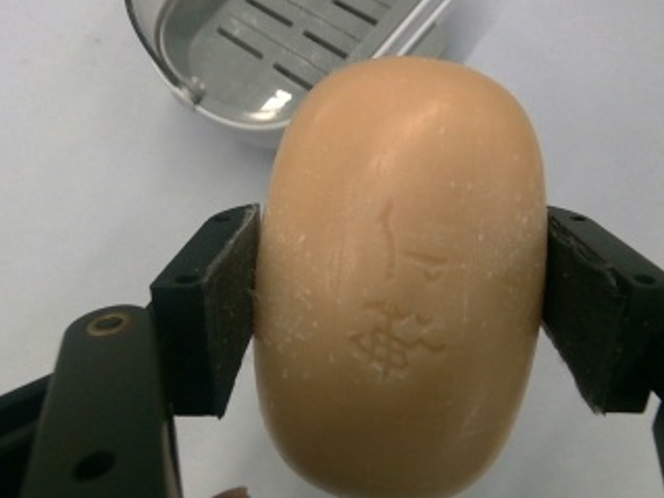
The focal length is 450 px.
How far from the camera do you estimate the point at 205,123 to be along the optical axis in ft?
0.66

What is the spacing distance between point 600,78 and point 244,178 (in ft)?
0.53

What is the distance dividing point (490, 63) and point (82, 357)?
0.19m

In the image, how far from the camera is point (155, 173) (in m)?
0.20

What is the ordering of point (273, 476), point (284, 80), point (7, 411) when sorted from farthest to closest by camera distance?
point (273, 476) > point (284, 80) > point (7, 411)

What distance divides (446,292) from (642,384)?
3.7 cm

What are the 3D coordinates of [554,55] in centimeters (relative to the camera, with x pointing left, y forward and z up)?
(-9.9, 19.2, 8.6)

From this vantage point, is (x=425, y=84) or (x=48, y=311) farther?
(x=48, y=311)

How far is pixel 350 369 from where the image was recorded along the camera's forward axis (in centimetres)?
8.0

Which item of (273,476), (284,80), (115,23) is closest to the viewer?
(284,80)

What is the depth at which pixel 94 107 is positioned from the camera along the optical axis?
204 mm

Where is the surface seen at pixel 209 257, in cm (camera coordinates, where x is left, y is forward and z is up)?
(2.2, 8.2, -0.1)

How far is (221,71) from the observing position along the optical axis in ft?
0.52

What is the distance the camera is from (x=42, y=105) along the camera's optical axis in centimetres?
20.6

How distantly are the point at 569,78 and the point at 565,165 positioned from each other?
0.132ft

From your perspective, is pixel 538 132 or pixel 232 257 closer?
pixel 232 257

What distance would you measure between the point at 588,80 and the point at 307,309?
0.18 metres

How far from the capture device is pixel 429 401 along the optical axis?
79 millimetres

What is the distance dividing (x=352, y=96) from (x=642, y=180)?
0.16 meters

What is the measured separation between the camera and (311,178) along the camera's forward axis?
0.09m

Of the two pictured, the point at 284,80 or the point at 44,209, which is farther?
the point at 44,209

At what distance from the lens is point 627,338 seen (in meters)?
0.07

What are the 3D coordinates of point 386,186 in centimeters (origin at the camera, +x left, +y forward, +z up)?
(-1.0, 7.9, 1.1)
